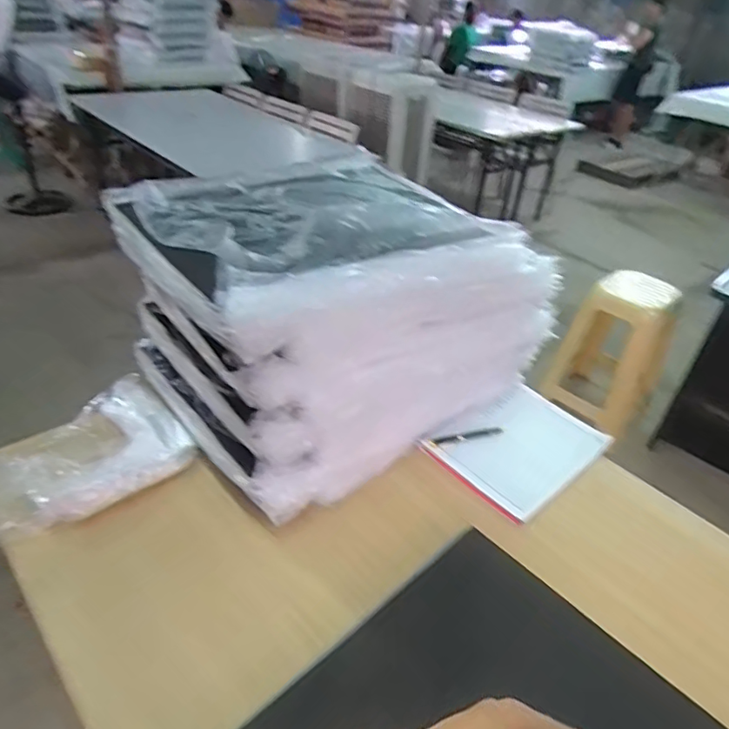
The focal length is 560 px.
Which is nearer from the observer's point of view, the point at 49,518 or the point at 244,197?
the point at 49,518

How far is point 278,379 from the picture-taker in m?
0.709

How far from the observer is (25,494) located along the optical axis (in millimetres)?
797

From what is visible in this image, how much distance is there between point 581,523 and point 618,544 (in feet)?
0.188

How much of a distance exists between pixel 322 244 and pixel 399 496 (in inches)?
15.29

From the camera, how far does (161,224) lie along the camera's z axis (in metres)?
0.863

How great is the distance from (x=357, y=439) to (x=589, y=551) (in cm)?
37.3

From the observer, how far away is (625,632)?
0.736m

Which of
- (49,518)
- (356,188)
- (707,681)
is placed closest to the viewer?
(707,681)

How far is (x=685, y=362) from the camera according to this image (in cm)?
244.5

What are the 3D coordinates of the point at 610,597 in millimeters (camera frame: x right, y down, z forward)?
(337, 319, 768)

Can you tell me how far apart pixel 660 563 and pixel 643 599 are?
0.226 ft

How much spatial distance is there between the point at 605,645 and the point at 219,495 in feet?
1.925

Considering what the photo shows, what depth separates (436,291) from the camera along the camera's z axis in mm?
809

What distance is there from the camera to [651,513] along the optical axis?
90.1 centimetres

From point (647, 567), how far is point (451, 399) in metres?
0.375

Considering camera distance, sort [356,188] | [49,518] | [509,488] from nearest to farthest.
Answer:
[49,518] → [509,488] → [356,188]

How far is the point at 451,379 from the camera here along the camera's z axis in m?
0.908

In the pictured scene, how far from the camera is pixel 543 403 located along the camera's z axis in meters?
1.114

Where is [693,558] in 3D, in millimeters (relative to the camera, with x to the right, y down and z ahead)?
(478, 282, 813)

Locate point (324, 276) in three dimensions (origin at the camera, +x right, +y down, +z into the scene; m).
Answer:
(-0.050, -0.110, 0.698)

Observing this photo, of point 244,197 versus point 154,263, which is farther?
point 244,197
